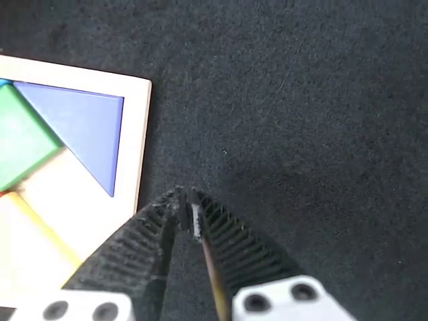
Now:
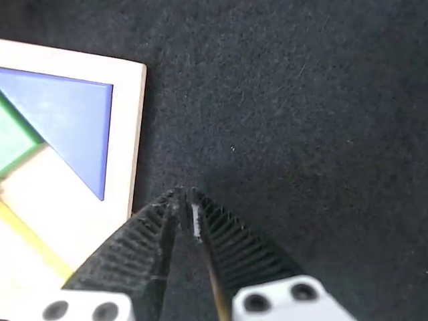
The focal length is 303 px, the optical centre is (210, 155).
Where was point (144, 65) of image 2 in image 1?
[149, 81]
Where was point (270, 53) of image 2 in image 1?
[255, 71]
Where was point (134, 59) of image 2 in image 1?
[141, 76]
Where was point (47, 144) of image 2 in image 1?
[66, 148]
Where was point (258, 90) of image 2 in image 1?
[246, 102]
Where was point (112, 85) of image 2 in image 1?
[123, 97]
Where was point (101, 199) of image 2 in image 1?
[112, 196]
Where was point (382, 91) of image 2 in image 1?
[350, 102]
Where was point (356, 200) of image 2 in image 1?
[333, 197]
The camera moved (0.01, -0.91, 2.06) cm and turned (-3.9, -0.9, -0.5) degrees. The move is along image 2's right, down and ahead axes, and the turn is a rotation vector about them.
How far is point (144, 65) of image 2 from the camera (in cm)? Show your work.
Match in image 1: (149, 81)
Lens distortion: small
Without the rotation = (149, 81) rotated by (3.9, 0.9, 0.5) degrees = (154, 58)
Shift in x = 154 - 144 = 10 px
Pixels from centre = 154 - 210 = -56 px
Depth = (focal length × move right - pixels from centre × move ahead) / shift = (303 × 0.01 - (-56) × 2.06) / 10 = (3.03 - (-115.36)) / 10 = 118.39 / 10 = 11.8 cm
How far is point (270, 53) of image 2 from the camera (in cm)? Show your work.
Match in image 1: (255, 71)
Lens distortion: small
Without the rotation = (255, 71) rotated by (3.9, 0.9, 0.5) degrees = (262, 49)
Shift in x = 262 - 270 = -8 px, too small to triangulate
Depth by eye ≈ 12.3 cm
